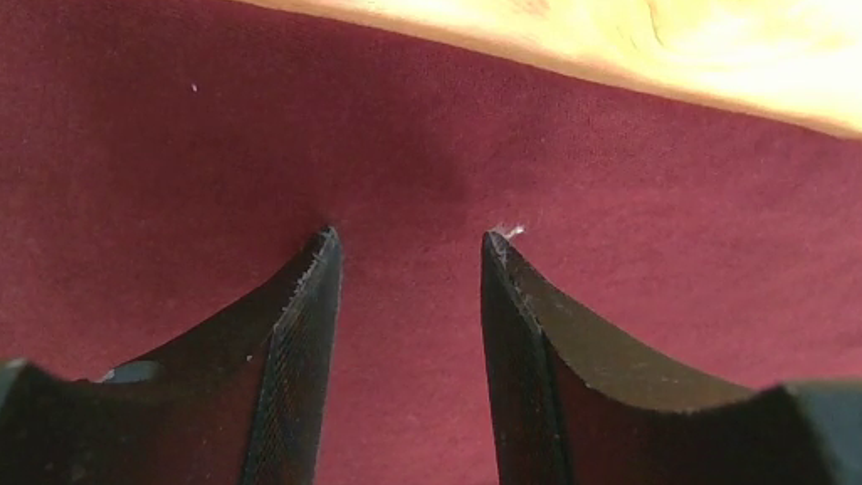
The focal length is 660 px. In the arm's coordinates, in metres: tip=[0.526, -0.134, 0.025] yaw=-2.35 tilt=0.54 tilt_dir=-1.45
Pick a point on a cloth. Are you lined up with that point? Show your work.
Cloth: pixel (93, 143)
Spot straight below the gripper: (395, 227)
Error right in the picture ≈ -0.060 m
Error up in the picture ≈ 0.032 m
Picture right, in the arm's axes = (cos(yaw), sin(yaw)) = (cos(-2.35), sin(-2.35)) = (-0.703, -0.711)
Picture up, in the arm's axes = (-sin(yaw), cos(yaw)) = (0.711, -0.703)
Move = error right * picture right + error up * picture up = -0.060 * (-0.703, -0.711) + 0.032 * (0.711, -0.703) = (0.065, 0.020) m
New position = tip + move = (0.526, -0.134) + (0.065, 0.020) = (0.591, -0.114) m
Length of the move = sqrt(0.065^2 + 0.020^2) = 0.068 m
Lined up (within 0.02 m)? 0.068 >= 0.02, so no
